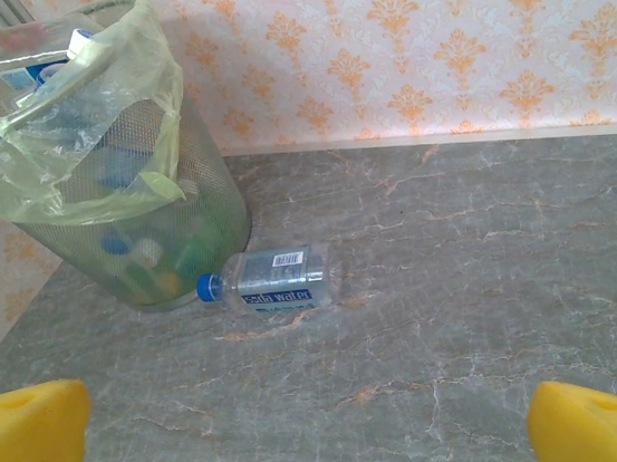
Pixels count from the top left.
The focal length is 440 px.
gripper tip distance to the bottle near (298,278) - 338 mm
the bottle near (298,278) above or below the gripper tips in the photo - above
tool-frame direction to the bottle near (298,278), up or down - down
